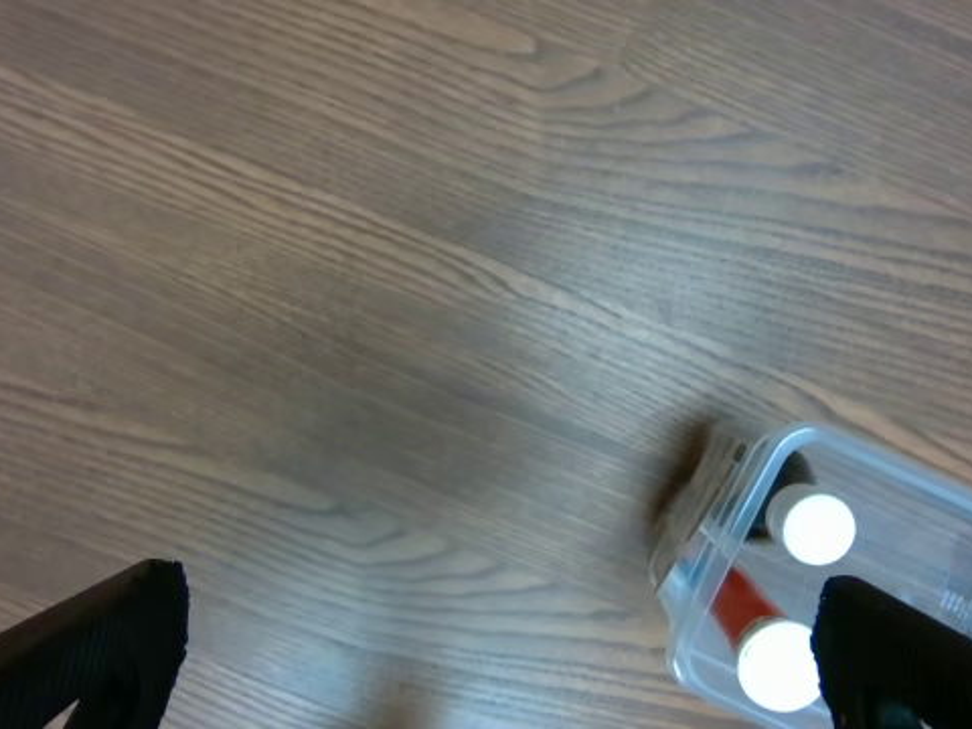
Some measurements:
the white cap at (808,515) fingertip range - 213 millimeters
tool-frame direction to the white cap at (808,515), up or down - down
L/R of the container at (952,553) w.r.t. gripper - right
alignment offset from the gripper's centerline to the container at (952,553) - 268 millimeters right / 197 millimeters down
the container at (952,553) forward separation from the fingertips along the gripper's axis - 228 millimeters
